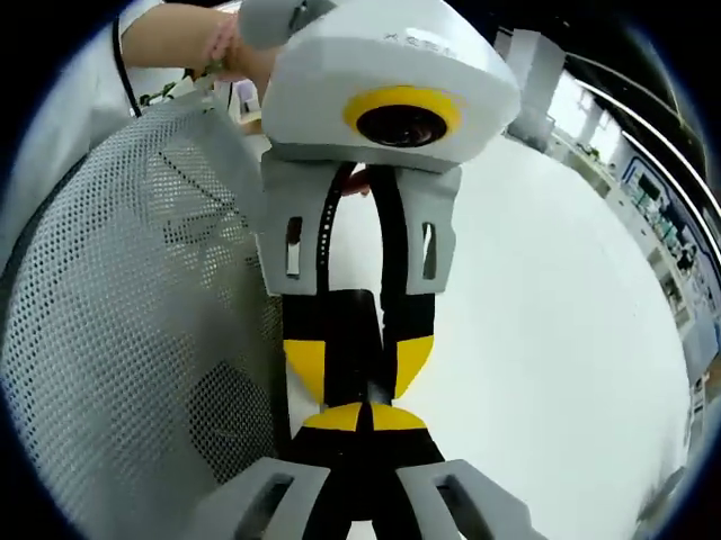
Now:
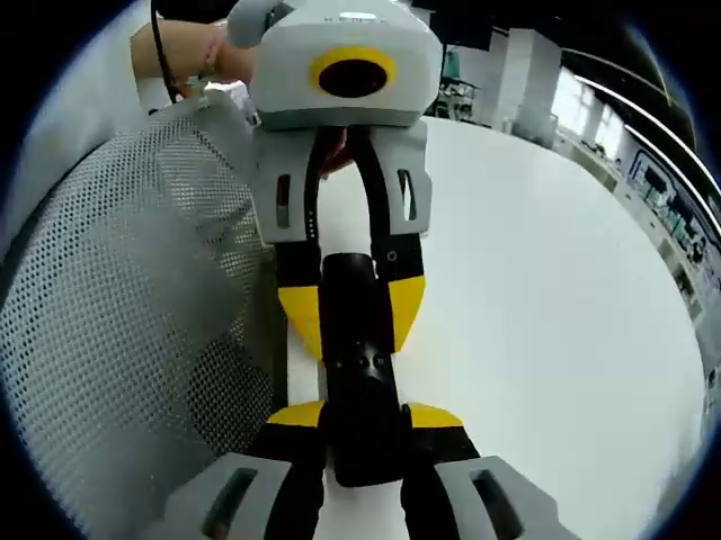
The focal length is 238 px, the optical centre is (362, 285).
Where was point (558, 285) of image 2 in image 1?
[552, 312]
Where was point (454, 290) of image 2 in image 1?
[453, 324]
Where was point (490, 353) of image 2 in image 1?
[484, 387]
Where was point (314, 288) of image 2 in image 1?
[322, 343]
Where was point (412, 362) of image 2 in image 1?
[411, 400]
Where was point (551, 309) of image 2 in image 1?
[543, 339]
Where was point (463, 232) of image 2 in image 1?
[463, 256]
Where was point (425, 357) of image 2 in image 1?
[423, 394]
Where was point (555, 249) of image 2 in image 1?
[552, 272]
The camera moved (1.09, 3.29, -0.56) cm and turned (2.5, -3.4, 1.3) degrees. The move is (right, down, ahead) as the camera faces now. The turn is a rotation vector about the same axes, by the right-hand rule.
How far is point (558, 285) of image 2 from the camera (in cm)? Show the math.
Same point in image 1: (552, 312)
Lens distortion: too large to triangulate
Depth ≈ 18.9 cm
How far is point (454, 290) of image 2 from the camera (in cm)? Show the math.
Same point in image 1: (453, 324)
Lens distortion: small
Corrected for the turn = (453, 324) rotated by (-2.5, 3.4, -1.3) degrees = (471, 334)
Shift in y = 334 − 290 = 44 px
Pixels from centre = 334 − 285 = 49 px
Depth = (focal length × move down − pixels from centre × move ahead) / shift = (238 × 3.29 − 49 × (-0.56)) / 44 = (783.02 − (-27.44)) / 44 = 810.46 / 44 = 18.4 cm
